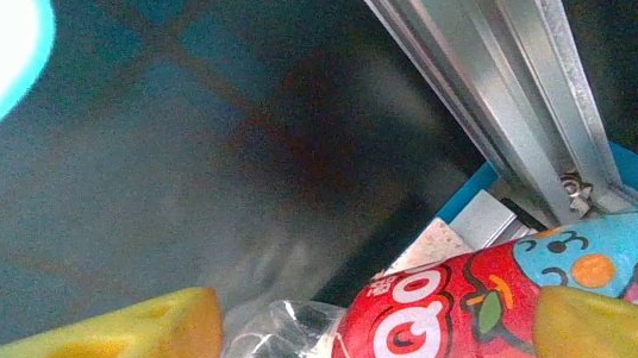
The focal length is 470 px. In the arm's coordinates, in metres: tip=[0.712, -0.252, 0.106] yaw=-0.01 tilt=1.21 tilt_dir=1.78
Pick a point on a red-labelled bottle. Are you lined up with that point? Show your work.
Red-labelled bottle: at (452, 337)
Going straight down, the gripper lands at: (423, 338)
Error right in the picture ≈ 0.007 m
Error up in the picture ≈ -0.001 m
Picture right, in the arm's axes = (cos(yaw), sin(yaw)) = (cos(-0.01), sin(-0.01)) = (1.000, -0.010)
Picture up, in the arm's axes = (-sin(yaw), cos(yaw)) = (0.010, 1.000)
Move = error right × picture right + error up × picture up = 0.007 × (1.000, -0.010) + (-0.001) × (0.010, 1.000) = (0.007, -0.001) m
New position = tip + move = (0.712, -0.252) + (0.007, -0.001) = (0.719, -0.253) m
Length of the move = √(0.007² + (-0.001)²) = 0.007 m
Lined up (within 0.02 m)? 0.007 < 0.02, so yes
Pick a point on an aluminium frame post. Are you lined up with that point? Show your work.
Aluminium frame post: at (464, 27)
Going straight down, the gripper lands at: (423, 338)
Error right in the picture ≈ 0.028 m
Error up in the picture ≈ 0.072 m
Picture right, in the arm's axes = (cos(yaw), sin(yaw)) = (cos(-0.01), sin(-0.01)) = (1.000, -0.010)
Picture up, in the arm's axes = (-sin(yaw), cos(yaw)) = (0.010, 1.000)
Move = error right × picture right + error up × picture up = 0.028 × (1.000, -0.010) + 0.072 × (0.010, 1.000) = (0.029, 0.072) m
New position = tip + move = (0.712, -0.252) + (0.029, 0.072) = (0.741, -0.180) m
Length of the move = √(0.029² + 0.072²) = 0.078 m
Lined up (within 0.02 m)? 0.078 ≥ 0.02, so no
